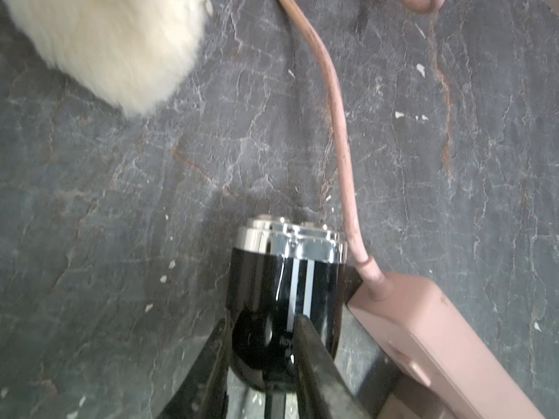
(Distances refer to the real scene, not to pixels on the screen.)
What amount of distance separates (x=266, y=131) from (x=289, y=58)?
4.9 centimetres

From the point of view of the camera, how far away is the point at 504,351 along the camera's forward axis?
18.2 centimetres

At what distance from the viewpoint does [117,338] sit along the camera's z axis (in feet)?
0.329

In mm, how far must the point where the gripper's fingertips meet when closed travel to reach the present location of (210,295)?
34

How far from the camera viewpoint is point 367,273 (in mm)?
120

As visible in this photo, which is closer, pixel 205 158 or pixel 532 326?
pixel 205 158

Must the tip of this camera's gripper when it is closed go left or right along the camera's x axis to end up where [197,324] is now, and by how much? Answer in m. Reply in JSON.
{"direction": "left", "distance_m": 0.032}

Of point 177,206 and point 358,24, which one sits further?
point 358,24

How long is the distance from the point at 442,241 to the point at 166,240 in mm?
179

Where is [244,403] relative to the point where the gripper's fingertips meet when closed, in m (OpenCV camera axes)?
(-0.010, 0.042, 0.020)

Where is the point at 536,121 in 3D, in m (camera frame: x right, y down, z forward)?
(0.233, -0.076, 0.229)

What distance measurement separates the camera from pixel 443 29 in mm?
199

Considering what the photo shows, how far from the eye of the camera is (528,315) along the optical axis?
196 mm

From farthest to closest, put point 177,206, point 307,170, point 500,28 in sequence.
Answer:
point 500,28, point 307,170, point 177,206

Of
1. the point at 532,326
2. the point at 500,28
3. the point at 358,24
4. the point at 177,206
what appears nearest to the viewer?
the point at 177,206

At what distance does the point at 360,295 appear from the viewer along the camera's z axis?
135 millimetres

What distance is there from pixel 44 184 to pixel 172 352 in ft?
0.299

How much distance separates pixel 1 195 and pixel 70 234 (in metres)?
0.030

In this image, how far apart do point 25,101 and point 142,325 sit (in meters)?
0.109

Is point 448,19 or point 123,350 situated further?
point 448,19

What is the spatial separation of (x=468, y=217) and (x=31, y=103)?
271 millimetres

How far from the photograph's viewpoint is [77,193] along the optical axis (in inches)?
3.91

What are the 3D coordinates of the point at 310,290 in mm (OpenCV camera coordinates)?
(11, 29, 94)

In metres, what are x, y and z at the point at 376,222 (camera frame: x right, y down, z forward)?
(0.061, 0.007, 0.155)

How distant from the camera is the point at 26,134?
0.094m

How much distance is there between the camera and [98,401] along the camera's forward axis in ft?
0.315

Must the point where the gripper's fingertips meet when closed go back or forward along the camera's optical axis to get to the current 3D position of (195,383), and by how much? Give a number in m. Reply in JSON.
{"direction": "back", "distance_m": 0.031}
